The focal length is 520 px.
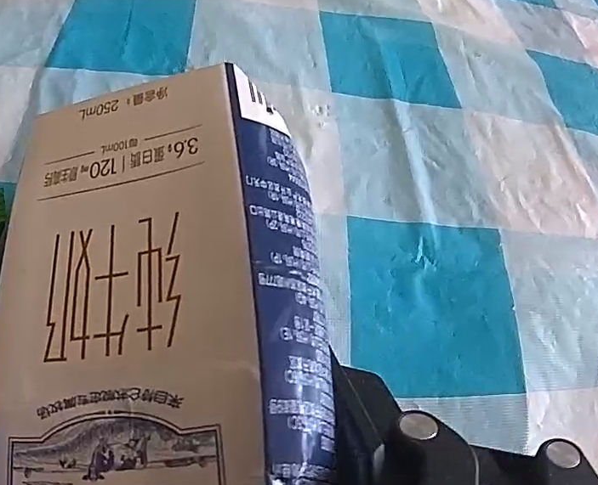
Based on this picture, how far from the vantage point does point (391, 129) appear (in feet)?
0.62

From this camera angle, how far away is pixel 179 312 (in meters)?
0.09

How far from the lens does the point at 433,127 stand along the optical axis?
0.20 m

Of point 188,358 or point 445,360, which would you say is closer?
point 188,358

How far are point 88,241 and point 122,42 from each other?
0.12 metres

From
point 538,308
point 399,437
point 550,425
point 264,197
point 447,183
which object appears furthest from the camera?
point 447,183

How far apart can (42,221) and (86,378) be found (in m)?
0.04

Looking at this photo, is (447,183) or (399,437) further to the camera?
(447,183)

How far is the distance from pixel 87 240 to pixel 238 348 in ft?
0.13

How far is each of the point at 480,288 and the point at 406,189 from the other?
4.2 cm

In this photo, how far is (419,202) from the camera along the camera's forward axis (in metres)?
0.17

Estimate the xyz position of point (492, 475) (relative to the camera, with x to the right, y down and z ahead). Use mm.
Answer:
(36, 40, 81)

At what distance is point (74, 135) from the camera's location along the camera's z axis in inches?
4.55

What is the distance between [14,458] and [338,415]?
57 millimetres

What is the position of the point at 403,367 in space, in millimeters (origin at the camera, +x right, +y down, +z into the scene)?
(30, 35, 142)

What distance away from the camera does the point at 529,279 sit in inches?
6.56

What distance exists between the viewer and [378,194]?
0.566 ft

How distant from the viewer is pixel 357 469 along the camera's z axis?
0.08 metres

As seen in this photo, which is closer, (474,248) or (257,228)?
(257,228)

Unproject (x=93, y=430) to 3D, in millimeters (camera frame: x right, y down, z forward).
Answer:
(-32, 32, 78)

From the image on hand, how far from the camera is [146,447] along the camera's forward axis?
7.7 cm

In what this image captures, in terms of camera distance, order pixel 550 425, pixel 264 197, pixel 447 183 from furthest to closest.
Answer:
pixel 447 183 > pixel 550 425 > pixel 264 197

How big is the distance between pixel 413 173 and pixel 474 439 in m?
0.09
